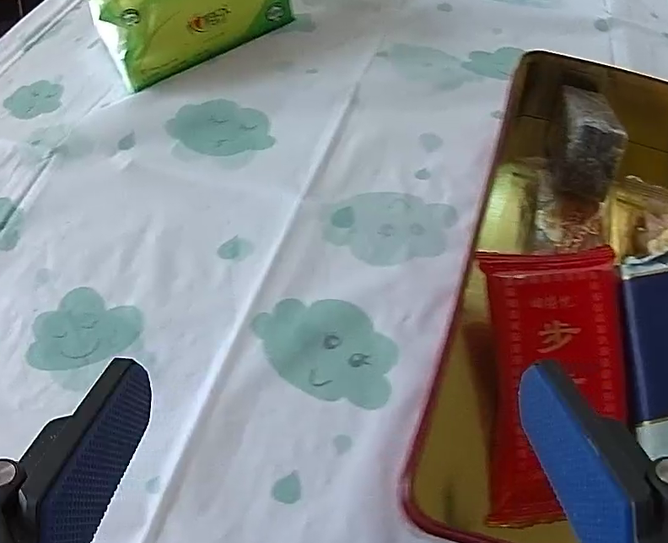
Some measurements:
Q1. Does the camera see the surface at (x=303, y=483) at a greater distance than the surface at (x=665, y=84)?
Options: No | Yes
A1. No

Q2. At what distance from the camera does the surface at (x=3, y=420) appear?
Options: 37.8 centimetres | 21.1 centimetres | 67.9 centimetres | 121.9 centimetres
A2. 21.1 centimetres

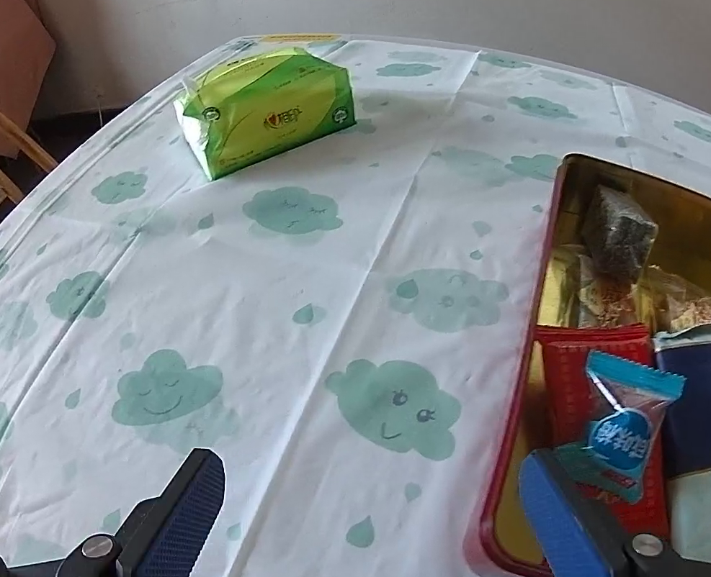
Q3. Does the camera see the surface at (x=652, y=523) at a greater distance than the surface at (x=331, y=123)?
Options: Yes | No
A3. No

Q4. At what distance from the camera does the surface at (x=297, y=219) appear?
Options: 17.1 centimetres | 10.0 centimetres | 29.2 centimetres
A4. 29.2 centimetres

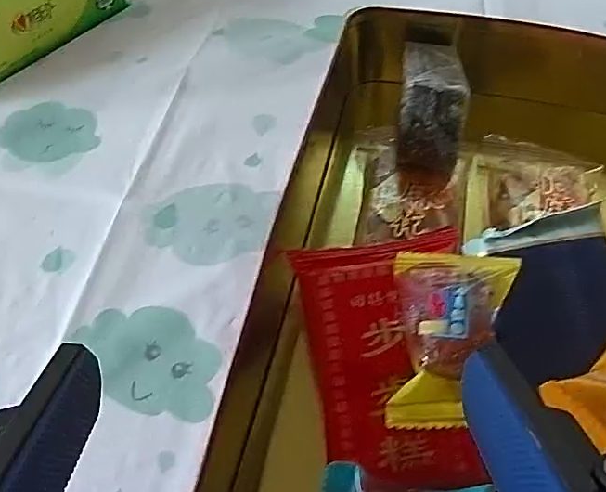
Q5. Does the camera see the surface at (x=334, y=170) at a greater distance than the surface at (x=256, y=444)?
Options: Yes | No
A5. Yes

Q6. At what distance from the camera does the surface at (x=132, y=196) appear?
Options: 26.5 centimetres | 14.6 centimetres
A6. 26.5 centimetres

